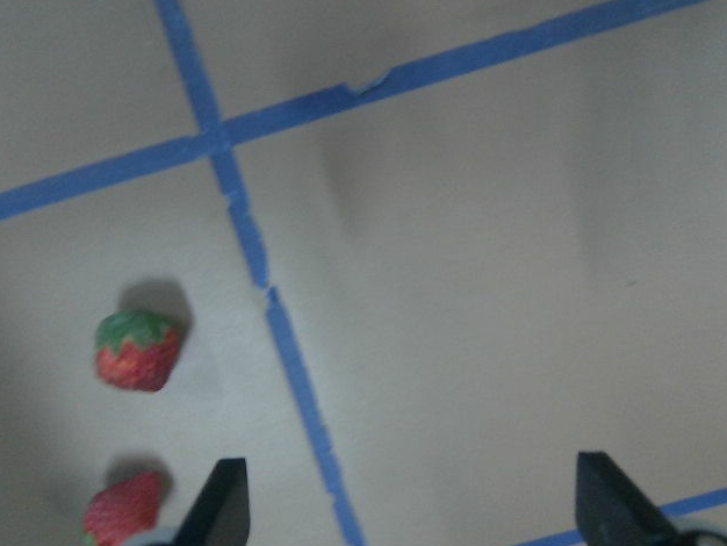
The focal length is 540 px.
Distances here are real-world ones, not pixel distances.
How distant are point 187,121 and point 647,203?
0.188m

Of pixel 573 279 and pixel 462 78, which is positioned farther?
pixel 573 279

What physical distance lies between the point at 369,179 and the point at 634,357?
0.145m

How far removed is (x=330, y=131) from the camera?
8.22 inches

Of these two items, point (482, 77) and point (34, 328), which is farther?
point (34, 328)

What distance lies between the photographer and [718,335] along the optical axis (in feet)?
0.792

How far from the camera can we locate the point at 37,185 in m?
0.211

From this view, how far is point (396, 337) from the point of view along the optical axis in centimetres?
23.6

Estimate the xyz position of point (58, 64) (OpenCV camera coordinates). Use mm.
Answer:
(-112, -77, 199)

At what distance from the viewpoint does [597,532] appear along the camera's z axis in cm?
13.2

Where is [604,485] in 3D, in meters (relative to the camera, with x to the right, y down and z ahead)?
(0.057, 0.050, 0.127)

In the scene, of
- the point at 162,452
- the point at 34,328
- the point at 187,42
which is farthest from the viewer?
the point at 162,452

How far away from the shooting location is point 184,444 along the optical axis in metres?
0.248

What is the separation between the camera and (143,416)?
24.3 centimetres

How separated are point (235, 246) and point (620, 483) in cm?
16.0

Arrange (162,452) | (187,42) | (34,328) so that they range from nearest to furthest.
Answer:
1. (187,42)
2. (34,328)
3. (162,452)

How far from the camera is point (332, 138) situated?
21.0cm

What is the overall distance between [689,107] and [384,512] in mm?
224

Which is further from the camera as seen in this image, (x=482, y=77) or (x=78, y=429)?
(x=78, y=429)

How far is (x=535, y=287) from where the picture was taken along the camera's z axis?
23.1cm

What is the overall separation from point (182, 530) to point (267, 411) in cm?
13.3

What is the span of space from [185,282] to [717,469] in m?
0.269

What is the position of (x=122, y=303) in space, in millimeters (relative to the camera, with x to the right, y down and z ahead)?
(-101, 13, 227)
